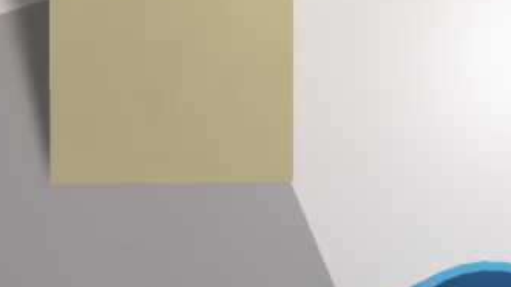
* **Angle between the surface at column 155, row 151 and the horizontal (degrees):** 14
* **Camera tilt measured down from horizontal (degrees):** 76
